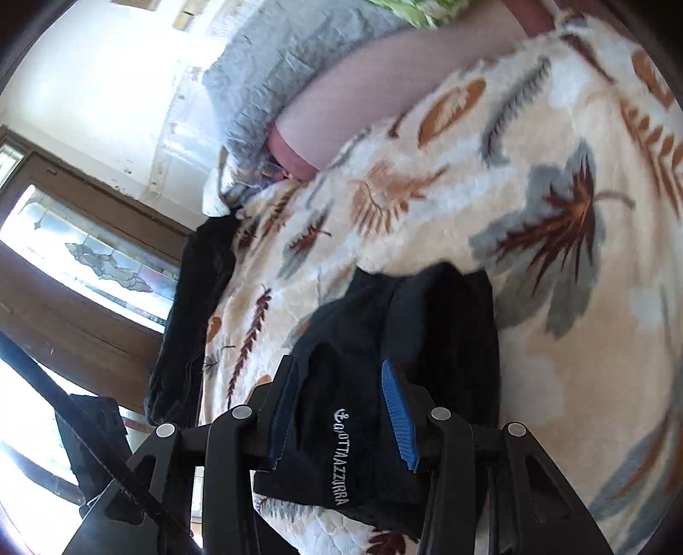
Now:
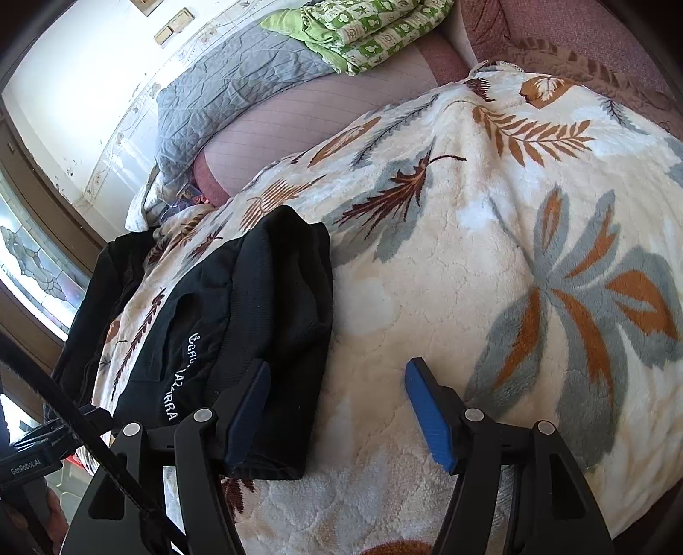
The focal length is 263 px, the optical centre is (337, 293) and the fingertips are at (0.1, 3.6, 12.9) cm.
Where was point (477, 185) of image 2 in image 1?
[651, 263]
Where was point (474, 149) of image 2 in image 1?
[644, 196]
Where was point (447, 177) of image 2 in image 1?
[620, 235]
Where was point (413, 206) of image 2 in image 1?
[585, 264]
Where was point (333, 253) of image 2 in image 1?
[496, 306]
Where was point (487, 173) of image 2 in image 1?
[658, 244]
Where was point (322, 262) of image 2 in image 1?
[489, 327]
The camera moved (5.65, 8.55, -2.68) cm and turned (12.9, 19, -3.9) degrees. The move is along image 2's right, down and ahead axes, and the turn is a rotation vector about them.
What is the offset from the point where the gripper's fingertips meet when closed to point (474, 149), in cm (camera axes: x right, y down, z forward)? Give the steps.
Match in image 1: (644, 196)
Lens distortion: significant, but it mostly cancels in the depth
Corrected for the turn = (644, 196) rotated by (-12.9, -19, 3.9) degrees = (487, 287)
Shift in y = 287 - 149 = 138 px
Pixels from centre = 287 - 293 = -6 px
Depth = (focal length · move down - pixels from centre · move ahead) / shift = (263 · 8.55 - (-6) · (-2.68)) / 138 = (2248.65 - 16.08) / 138 = 2232.57 / 138 = 16.2 cm
Right of the camera ≈ 10.7 cm
Down from the camera ≈ -11.3 cm
From the fingertips = (right, down, depth) - fingertips = (10.7, -11.3, 16.2) - (0.1, 3.6, 12.9) = (10.6, -14.9, 3.3) cm
Between the fingers? no
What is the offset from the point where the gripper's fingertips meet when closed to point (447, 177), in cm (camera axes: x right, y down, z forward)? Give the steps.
Match in image 1: (620, 235)
Lens distortion: significant, but it mostly cancels in the depth
Corrected for the turn = (620, 235) rotated by (-12.9, -19, 3.9) degrees = (476, 314)
Shift in y = 314 - 177 = 137 px
Pixels from centre = 314 - 293 = 21 px
Depth = (focal length · move down - pixels from centre · move ahead) / shift = (263 · 8.55 - 21 · (-2.68)) / 137 = (2248.65 - (-56.28)) / 137 = 2304.93 / 137 = 16.8 cm
Right of the camera ≈ 8.2 cm
Down from the camera ≈ -8.5 cm
From the fingertips = (right, down, depth) - fingertips = (8.2, -8.5, 16.8) - (0.1, 3.6, 12.9) = (8.1, -12.1, 3.9) cm
Between the fingers? no
